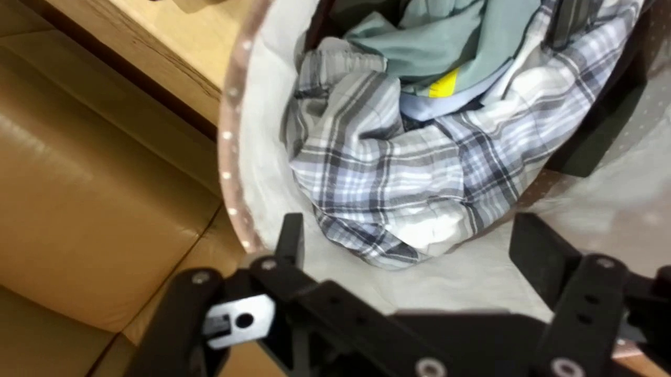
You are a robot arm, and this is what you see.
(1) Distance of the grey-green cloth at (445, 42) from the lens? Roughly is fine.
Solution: Somewhere near 31 centimeters.
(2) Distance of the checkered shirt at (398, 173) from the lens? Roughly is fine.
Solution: Somewhere near 32 centimeters.
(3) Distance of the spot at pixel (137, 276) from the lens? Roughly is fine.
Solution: Somewhere near 90 centimeters.
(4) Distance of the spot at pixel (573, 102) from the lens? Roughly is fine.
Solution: Somewhere near 33 centimeters.
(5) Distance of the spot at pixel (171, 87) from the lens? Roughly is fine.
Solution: Somewhere near 113 centimeters.
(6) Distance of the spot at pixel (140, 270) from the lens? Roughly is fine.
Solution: Somewhere near 89 centimeters.
